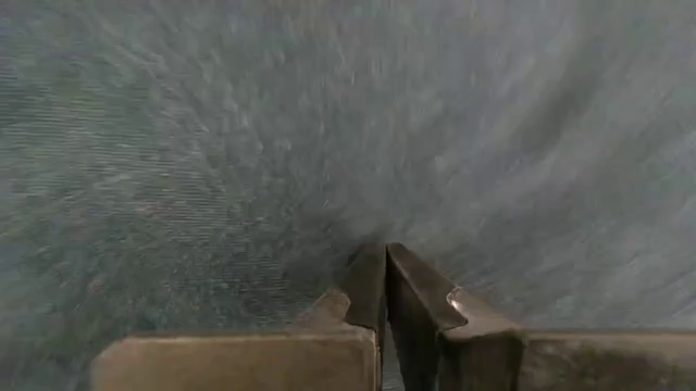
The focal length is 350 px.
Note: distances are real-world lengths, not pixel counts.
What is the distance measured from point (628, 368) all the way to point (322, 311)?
0.145 feet

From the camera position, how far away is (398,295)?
8.4 centimetres

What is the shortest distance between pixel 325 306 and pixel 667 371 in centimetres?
4.8

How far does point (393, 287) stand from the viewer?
0.088 metres

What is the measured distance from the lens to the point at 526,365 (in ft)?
0.116

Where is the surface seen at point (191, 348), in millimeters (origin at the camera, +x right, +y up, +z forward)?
(-16, -15, 35)

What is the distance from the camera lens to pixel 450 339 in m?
0.054

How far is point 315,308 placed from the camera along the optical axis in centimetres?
6.5

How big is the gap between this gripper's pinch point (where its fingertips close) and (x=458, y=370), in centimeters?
5.9

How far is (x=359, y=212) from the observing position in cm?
10.8

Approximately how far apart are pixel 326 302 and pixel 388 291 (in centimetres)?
2.7

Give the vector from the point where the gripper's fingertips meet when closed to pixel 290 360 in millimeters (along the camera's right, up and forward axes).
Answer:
(-16, 3, -74)

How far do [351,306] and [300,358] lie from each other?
31 mm

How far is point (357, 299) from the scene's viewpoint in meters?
0.069

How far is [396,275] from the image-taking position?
86 millimetres

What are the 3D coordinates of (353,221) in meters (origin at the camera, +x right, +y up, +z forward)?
(0.001, -0.007, 0.108)

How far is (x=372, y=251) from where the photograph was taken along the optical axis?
0.321 ft

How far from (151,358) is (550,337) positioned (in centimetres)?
4.0

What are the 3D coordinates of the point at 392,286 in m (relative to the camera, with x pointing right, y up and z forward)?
(0.010, -0.022, 0.089)

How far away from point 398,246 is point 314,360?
2.72 inches
